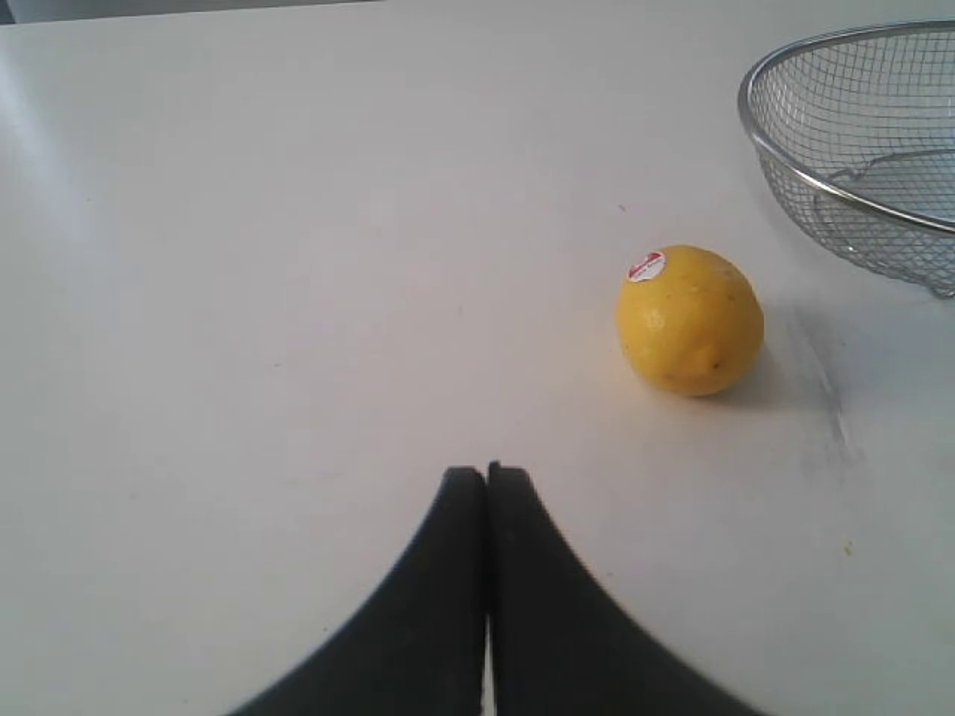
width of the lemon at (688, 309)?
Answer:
0.054 m
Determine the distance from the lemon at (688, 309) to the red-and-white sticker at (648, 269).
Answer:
0.026 m
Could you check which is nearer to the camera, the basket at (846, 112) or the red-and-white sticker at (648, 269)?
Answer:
The red-and-white sticker
